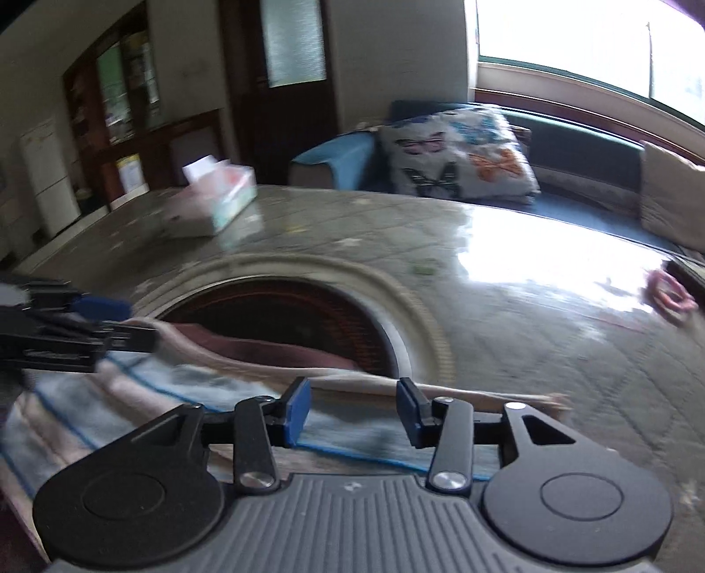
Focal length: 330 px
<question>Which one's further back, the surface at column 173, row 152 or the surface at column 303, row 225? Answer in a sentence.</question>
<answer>Of the surface at column 173, row 152 and the surface at column 303, row 225, the more distant from the viewpoint is the surface at column 173, row 152.</answer>
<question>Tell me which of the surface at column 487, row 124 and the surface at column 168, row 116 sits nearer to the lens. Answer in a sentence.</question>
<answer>From the camera's viewpoint, the closer of the surface at column 487, row 124 and the surface at column 168, row 116 is the surface at column 487, row 124.</answer>
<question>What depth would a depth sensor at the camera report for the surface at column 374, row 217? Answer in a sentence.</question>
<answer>The surface at column 374, row 217 lies at roughly 14.9 inches from the camera.</answer>
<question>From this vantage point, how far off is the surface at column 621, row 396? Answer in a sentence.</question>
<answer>The camera sees the surface at column 621, row 396 at a depth of 6.3 inches.</answer>
